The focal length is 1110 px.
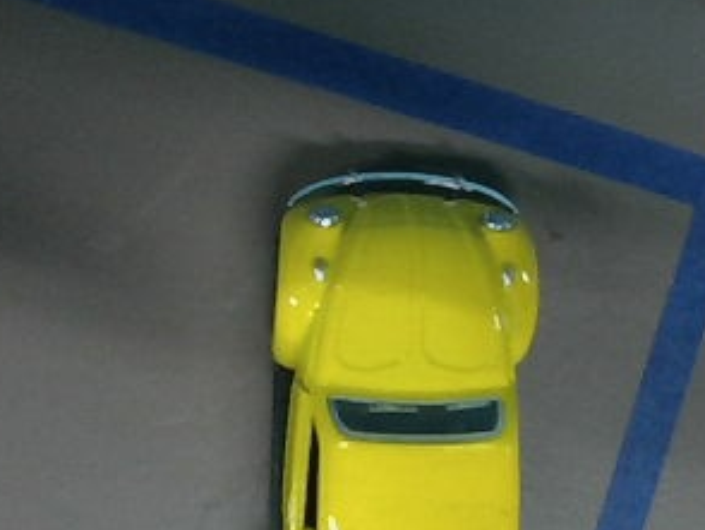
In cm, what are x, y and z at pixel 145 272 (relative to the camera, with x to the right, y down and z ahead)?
(-3.9, 0.2, 21.3)

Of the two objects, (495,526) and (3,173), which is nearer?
(495,526)

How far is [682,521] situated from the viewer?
0.23m

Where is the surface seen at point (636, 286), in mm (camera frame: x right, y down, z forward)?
(58, 4, 223)

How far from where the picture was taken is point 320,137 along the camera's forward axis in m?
0.21

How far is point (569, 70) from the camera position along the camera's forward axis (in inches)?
8.61

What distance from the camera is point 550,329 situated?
222 millimetres

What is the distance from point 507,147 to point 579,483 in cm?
7.0

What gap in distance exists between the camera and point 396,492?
18.4 cm

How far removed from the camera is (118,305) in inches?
8.37

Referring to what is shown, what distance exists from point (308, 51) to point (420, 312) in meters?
0.06

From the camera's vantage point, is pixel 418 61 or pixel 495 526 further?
pixel 418 61

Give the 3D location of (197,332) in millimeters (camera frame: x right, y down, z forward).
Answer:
(-29, 13, 215)

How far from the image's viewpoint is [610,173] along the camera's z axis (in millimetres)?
221

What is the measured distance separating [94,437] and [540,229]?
0.10 metres

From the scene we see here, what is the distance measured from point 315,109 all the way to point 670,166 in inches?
2.84

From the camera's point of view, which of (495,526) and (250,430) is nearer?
(495,526)

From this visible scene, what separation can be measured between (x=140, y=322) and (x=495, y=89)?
0.08m

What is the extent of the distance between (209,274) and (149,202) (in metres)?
0.02

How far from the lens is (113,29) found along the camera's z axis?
8.24 inches

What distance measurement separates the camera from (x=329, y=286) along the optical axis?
0.19m
